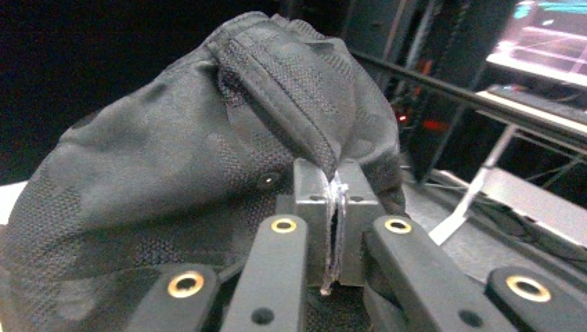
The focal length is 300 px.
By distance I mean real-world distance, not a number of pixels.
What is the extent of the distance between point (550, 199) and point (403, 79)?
36.42 inches

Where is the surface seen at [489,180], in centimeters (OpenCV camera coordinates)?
(98.4, 7.5, 149.8)

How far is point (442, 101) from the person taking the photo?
1654 millimetres

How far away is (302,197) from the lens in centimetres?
8.8

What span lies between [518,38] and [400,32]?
1.565 feet

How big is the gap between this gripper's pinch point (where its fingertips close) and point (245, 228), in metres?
0.04

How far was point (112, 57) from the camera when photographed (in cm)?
113.0

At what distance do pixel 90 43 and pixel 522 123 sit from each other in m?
1.43

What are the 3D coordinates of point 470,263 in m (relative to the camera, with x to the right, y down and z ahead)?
(0.856, 0.474, 1.447)

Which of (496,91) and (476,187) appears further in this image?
(476,187)

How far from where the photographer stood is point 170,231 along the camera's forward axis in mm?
115

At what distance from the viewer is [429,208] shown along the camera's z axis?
176.3cm

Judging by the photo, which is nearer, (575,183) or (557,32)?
(557,32)

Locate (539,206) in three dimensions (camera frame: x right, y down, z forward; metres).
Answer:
(1.135, 0.190, 1.375)

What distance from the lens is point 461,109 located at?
1408mm

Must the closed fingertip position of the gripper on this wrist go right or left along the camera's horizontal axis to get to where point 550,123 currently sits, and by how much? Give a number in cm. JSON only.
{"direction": "right", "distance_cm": 70.4}

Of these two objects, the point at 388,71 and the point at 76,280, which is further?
the point at 388,71

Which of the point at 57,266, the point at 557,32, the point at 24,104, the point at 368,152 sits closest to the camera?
the point at 57,266

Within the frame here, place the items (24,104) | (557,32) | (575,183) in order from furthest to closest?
(575,183), (557,32), (24,104)

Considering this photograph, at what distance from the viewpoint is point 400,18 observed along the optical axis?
4.198 feet

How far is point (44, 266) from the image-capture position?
0.10 metres

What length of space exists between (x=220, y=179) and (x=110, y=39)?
49.92 inches

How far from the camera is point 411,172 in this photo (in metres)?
2.06

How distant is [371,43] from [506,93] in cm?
59.5

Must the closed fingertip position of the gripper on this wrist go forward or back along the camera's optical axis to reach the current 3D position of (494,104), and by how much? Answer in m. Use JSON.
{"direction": "forward", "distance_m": 0.790}

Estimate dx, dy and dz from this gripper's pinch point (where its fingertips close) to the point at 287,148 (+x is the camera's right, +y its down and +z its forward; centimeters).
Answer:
(-1.1, -1.3, 1.1)

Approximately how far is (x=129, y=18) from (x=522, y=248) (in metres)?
2.15
